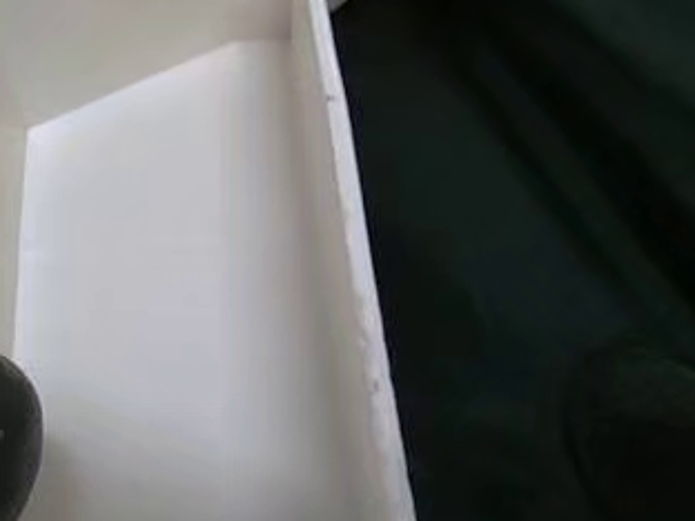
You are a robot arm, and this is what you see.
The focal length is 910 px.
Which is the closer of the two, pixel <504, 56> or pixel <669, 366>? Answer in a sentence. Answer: Pixel <669, 366> is closest.
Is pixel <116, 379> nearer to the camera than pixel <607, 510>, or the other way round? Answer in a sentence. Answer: It's pixel <607, 510>.
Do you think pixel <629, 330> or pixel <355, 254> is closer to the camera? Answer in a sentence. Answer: The nearer one is pixel <355, 254>.
